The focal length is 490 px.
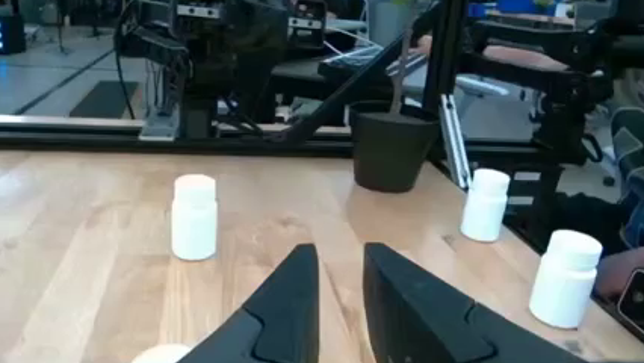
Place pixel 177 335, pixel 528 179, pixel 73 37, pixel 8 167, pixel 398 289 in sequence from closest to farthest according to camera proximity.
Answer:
pixel 398 289, pixel 177 335, pixel 8 167, pixel 528 179, pixel 73 37

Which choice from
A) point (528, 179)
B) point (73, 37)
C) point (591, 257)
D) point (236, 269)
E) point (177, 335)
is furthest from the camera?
point (73, 37)

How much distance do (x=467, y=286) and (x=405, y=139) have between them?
22.5cm

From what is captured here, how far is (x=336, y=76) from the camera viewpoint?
1.006m

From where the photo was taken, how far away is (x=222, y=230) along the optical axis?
1.668 ft

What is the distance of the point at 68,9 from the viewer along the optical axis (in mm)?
4760

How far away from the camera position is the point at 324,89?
1038 millimetres

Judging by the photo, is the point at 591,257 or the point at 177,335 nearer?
the point at 177,335

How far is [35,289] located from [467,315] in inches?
15.99

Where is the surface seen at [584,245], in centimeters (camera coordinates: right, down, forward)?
(20.2, 5.0, 39.1)

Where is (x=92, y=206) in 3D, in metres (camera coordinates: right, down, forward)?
(-0.256, 0.028, 0.530)

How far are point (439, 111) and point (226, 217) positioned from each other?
385 mm

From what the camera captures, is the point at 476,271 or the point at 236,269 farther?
the point at 476,271

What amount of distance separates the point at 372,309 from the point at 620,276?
1.390 feet

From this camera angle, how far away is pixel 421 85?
0.804m

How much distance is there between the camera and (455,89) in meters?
0.759

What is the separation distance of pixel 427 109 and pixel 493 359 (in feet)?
2.378

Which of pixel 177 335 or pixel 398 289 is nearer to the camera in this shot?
pixel 398 289

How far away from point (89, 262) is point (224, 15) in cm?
28.1

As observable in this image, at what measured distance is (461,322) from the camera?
7.0 centimetres

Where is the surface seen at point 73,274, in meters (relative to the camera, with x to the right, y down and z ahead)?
(-0.214, 0.080, 0.408)

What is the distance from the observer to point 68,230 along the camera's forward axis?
475mm

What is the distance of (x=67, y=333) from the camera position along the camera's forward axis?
1.117ft
